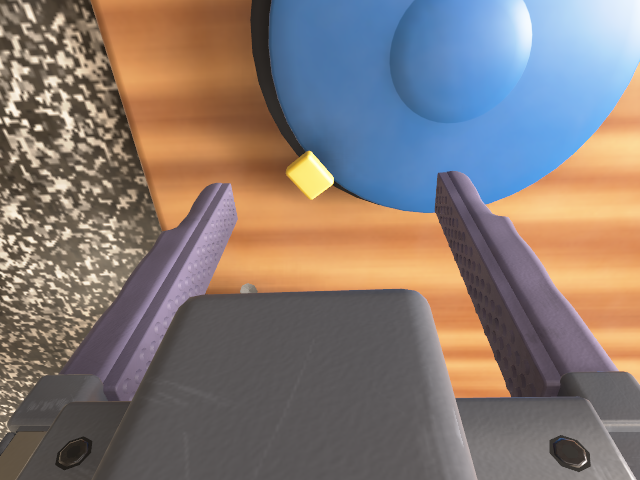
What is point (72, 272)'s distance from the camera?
0.328 m

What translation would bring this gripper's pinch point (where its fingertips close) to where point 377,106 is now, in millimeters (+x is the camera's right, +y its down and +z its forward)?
(22, -45, 27)

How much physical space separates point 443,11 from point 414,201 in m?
0.093

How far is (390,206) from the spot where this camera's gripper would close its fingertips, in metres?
0.073

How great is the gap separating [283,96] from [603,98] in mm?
151

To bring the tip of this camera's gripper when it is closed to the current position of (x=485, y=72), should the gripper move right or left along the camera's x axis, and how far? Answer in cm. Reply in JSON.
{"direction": "right", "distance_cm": 6.6}

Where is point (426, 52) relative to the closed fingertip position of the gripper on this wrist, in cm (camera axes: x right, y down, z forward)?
(4.0, -6.2, 0.9)

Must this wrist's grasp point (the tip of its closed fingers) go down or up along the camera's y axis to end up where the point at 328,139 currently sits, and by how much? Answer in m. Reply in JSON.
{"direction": "up", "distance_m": 0.033}

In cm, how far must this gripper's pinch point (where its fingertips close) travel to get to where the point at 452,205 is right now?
4.9

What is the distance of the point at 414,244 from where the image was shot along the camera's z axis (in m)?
0.280

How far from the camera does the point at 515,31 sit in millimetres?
171

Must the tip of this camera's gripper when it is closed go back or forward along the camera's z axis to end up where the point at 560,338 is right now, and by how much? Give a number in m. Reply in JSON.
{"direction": "back", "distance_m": 0.085}

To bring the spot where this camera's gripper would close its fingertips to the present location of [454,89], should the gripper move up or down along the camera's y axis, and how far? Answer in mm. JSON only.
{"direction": "up", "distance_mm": 49}

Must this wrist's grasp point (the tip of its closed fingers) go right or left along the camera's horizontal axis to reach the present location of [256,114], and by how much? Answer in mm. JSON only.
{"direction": "left", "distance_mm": 42}

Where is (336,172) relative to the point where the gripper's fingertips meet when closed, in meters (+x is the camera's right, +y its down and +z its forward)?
(0.003, -0.018, 0.053)

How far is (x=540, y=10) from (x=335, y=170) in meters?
0.112

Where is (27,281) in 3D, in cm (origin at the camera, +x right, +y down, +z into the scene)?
(-23.6, 3.4, 33.5)

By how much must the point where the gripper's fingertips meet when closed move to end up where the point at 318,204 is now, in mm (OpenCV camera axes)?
(-6, -5, 99)

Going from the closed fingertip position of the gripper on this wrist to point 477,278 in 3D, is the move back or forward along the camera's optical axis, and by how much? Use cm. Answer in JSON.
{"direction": "back", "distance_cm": 5.5}

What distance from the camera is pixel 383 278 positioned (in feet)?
0.974
